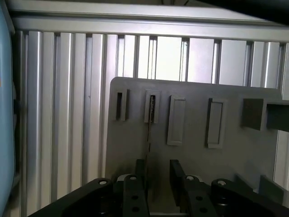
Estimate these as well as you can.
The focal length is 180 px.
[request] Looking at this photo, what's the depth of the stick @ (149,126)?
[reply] approx. 204 millimeters
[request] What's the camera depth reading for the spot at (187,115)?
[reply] approx. 214 millimeters
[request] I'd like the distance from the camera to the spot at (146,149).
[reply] approx. 217 millimeters
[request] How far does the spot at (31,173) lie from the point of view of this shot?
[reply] approx. 230 millimeters
